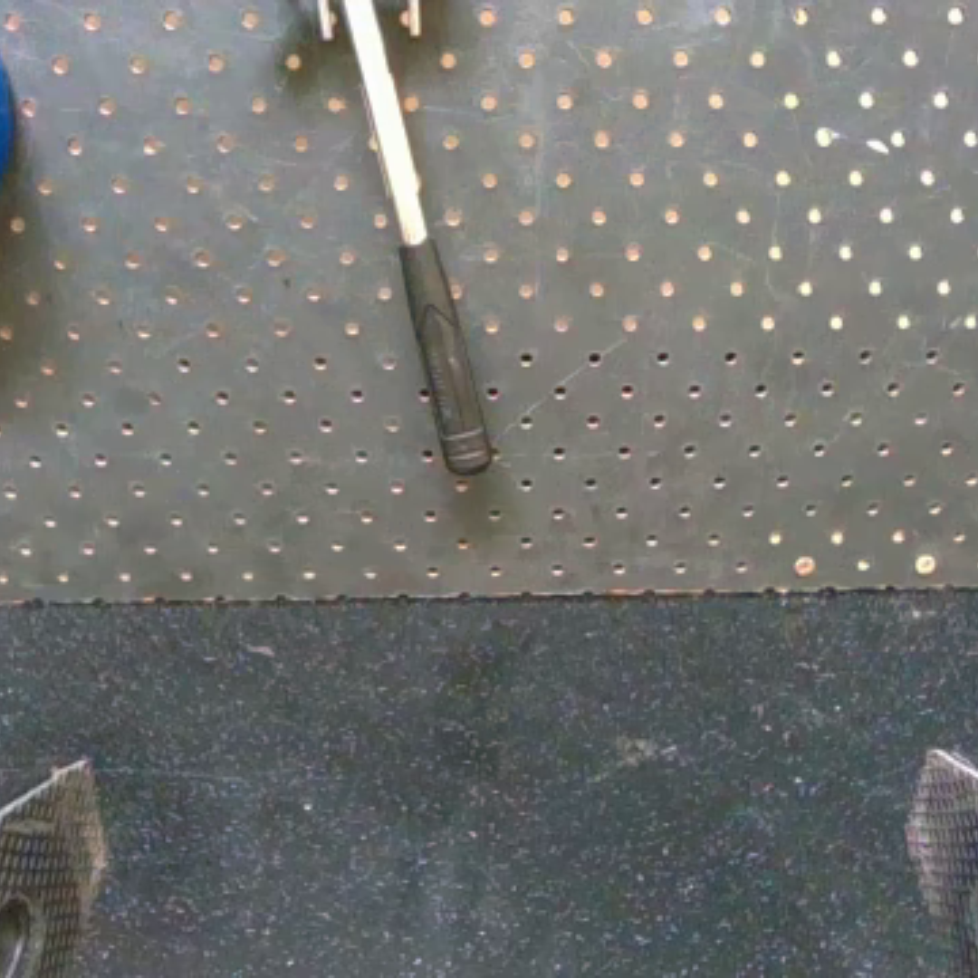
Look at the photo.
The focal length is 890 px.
claw tip to the hammer distance = 244 mm
